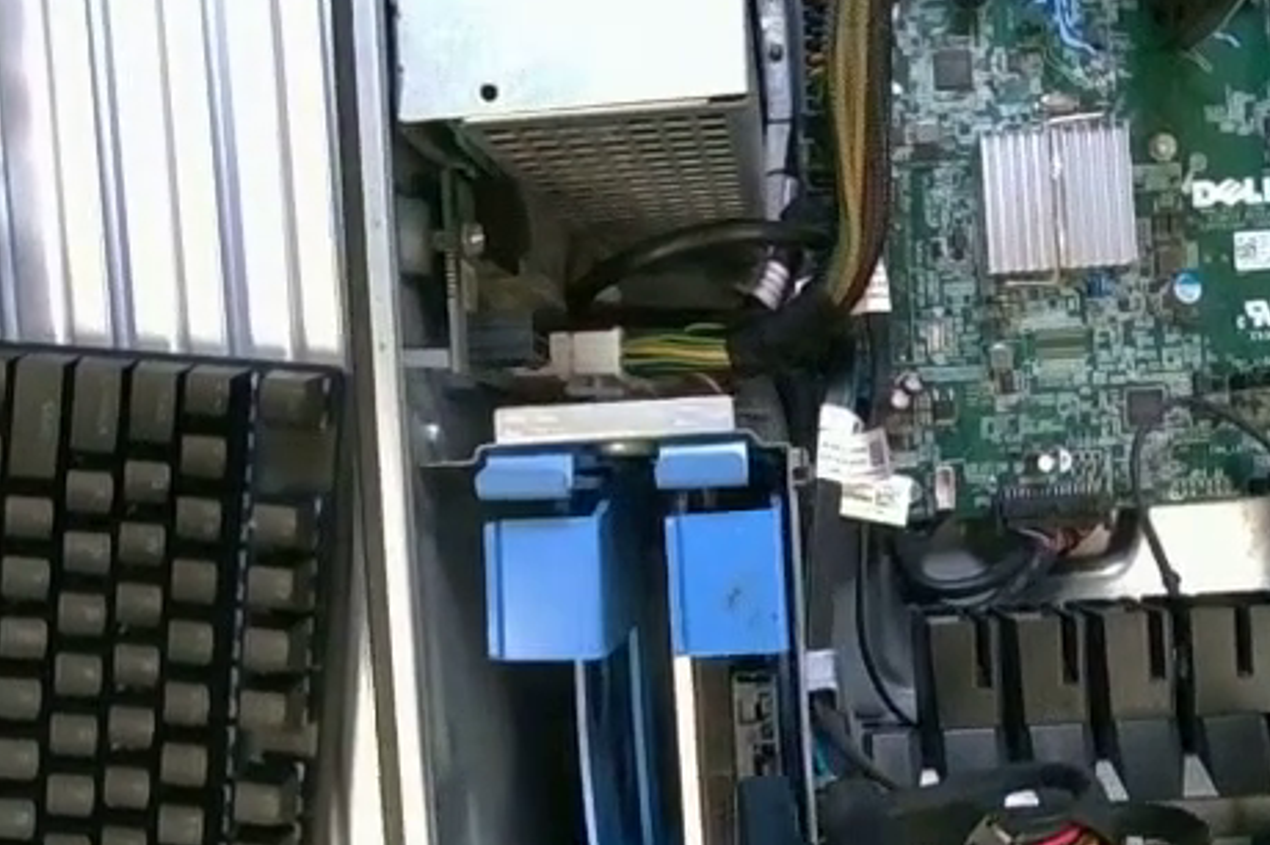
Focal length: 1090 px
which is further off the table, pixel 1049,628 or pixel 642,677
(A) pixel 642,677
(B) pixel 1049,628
(A) pixel 642,677

